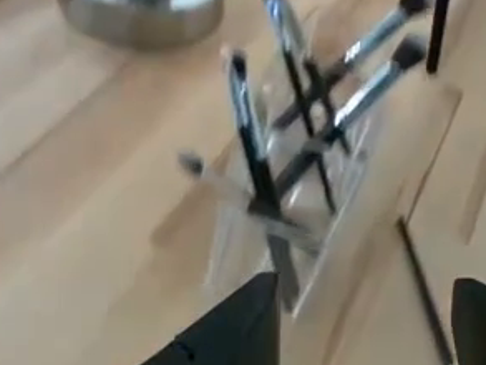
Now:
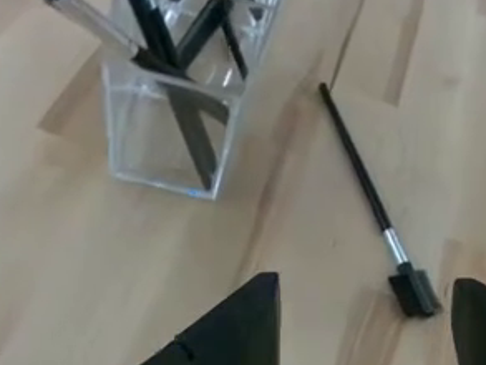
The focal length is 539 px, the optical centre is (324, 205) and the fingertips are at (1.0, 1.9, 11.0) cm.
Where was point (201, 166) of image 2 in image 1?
[285, 292]
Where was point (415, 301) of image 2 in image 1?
out of view
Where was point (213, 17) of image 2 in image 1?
[309, 154]
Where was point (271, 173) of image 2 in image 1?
[348, 296]
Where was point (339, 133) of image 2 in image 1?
[412, 266]
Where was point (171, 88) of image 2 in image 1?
[269, 225]
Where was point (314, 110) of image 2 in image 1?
[391, 241]
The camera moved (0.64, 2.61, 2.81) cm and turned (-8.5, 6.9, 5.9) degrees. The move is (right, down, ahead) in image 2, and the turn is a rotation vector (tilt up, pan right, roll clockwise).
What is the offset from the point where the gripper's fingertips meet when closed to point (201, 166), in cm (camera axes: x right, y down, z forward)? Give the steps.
In image 1: (285, 292)
Lens distortion: small
Corrected for the turn = (285, 292) rotated by (8.5, -6.9, -5.9) degrees = (225, 219)
Shift in y = 219 - 166 = 53 px
Pixels from centre = 219 - 205 = 14 px
Depth = (focal length · move down - pixels from centre · move ahead) / shift = (539 · 2.61 - 14 · 2.81) / 53 = (1406.79 - 39.34) / 53 = 1367.45 / 53 = 25.8 cm
Right of the camera = (x - centre x) · depth / focal length = (201 - 324) · 25.8 / 539 = -5.9 cm
Down from the camera = (y - centre y) · depth / focal length = (166 - 205) · 25.8 / 539 = -1.9 cm
From the fingertips = (right, down, depth) - fingertips = (-5.9, -1.9, 25.8) - (1.0, 1.9, 11.0) = (-6.9, -3.8, 14.8) cm
Between the fingers? no
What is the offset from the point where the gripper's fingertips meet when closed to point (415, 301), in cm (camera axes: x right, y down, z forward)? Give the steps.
In image 1: out of view, so can't triangulate
Depth ≈ 27.1 cm
Right of the camera = (x - centre x) · depth / focal length = (415 - 324) · 27.1 / 539 = 4.6 cm
Down from the camera = (y - centre y) · depth / focal length = (301 - 205) · 27.1 / 539 = 4.8 cm
From the fingertips = (right, down, depth) - fingertips = (4.6, 4.8, 27.1) - (1.0, 1.9, 11.0) = (3.6, 2.9, 16.1) cm
Between the fingers? no
